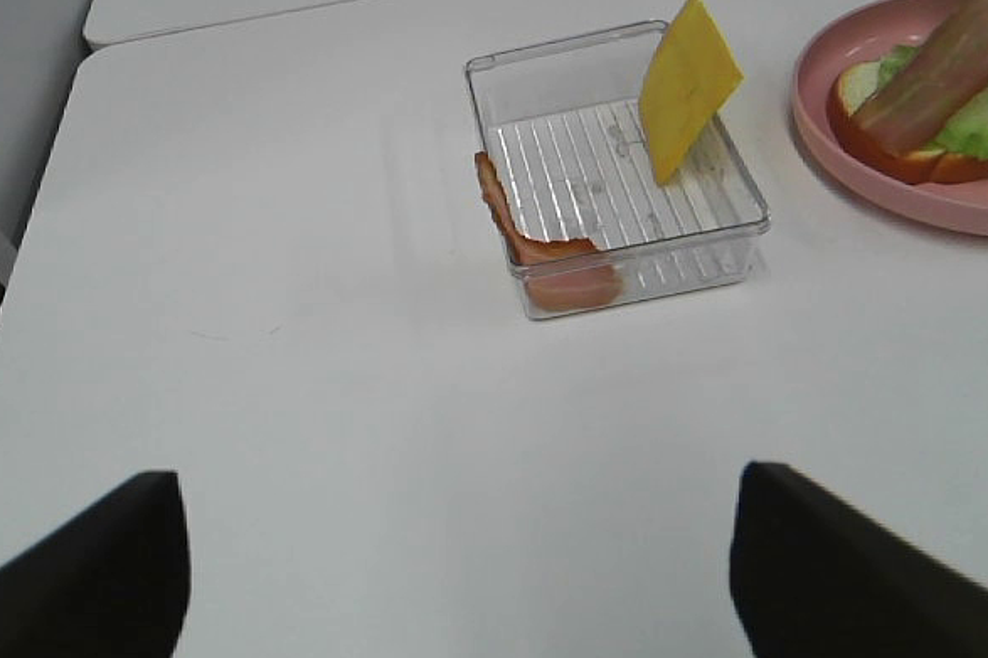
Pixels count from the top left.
Dragging the mouse pointer from the bacon near (956, 61) to the cheese near (690, 78) in this image, which way would it move, left or right?
Answer:
Left
Approaching the bread slice near (929, 165) to sweep it over to the cheese near (690, 78): come at it from the left or right, in camera terms?
Answer:
Right
